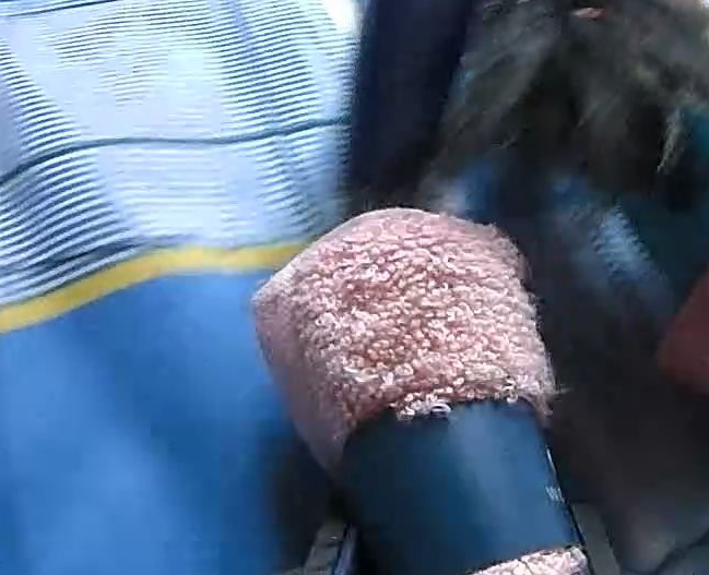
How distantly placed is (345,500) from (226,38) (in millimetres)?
175

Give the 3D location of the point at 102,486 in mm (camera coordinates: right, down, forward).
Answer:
(-55, 41, 132)

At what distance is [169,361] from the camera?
0.151 meters

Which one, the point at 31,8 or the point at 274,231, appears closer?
the point at 274,231

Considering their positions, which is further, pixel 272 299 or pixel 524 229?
pixel 524 229

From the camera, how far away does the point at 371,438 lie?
10.6 cm

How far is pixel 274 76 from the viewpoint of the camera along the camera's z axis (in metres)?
0.215

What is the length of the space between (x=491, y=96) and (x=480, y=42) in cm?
1.7

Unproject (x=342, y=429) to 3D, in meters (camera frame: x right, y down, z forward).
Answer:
(-0.002, 0.024, 0.110)

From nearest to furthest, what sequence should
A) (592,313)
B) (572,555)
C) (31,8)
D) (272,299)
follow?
(572,555) → (272,299) → (592,313) → (31,8)

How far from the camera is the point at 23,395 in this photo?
0.141 meters

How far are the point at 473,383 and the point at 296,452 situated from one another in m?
0.052

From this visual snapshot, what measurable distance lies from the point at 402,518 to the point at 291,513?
0.043 m

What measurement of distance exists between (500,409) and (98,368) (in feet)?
0.307

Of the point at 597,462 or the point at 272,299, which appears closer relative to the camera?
the point at 272,299

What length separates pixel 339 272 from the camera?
0.117 meters

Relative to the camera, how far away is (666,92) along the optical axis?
134 mm

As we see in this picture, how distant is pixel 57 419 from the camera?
0.457 feet

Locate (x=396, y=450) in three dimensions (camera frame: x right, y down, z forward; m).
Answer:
(0.006, 0.026, 0.103)

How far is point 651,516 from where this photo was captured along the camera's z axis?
13.8cm

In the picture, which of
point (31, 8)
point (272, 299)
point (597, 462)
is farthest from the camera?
point (31, 8)

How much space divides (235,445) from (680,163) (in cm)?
12.2

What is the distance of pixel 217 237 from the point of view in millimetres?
173
